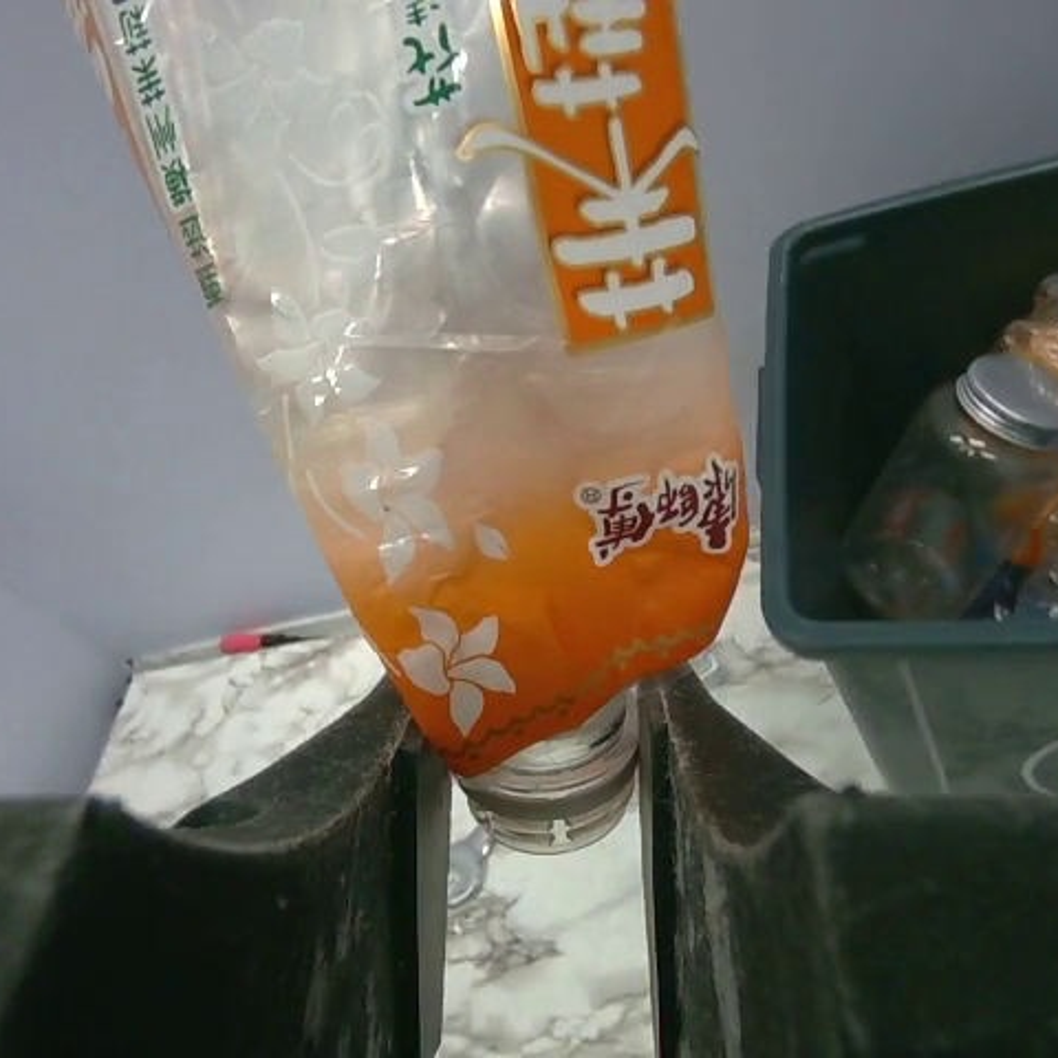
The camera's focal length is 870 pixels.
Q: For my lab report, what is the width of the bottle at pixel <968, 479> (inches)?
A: 2.7 inches wide.
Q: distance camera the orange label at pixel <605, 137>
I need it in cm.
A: It's 9.0 centimetres away.
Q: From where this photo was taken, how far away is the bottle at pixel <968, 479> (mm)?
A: About 384 millimetres from the camera.
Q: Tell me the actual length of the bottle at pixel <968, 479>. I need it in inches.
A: Maybe 5.0 inches.
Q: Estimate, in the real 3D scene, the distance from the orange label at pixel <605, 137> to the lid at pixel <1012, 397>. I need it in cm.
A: Somewhere around 33.3 centimetres.
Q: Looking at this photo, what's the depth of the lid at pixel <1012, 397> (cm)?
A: Estimated at 37.0 centimetres.
